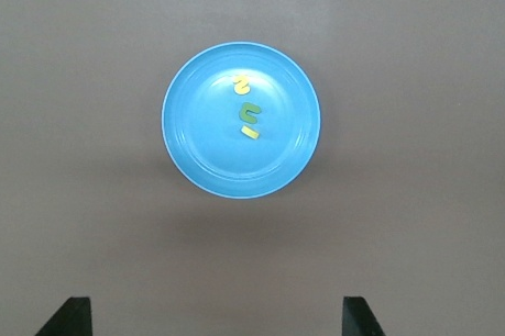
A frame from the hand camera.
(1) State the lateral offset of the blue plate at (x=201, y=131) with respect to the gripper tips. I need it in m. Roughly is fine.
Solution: 0.05 m to the left, more or less.
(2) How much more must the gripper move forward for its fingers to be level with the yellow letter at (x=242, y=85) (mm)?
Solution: About 385 mm.
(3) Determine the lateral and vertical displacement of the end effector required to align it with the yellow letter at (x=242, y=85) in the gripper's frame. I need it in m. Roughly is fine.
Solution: It's 0.01 m to the right and 0.10 m up in the gripper's frame.
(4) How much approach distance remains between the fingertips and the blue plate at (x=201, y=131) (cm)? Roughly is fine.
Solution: Looks like 39 cm.
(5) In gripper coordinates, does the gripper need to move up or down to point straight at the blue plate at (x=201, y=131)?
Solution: In the gripper's own frame, the vertical direction toward the blue plate at (x=201, y=131) is up.
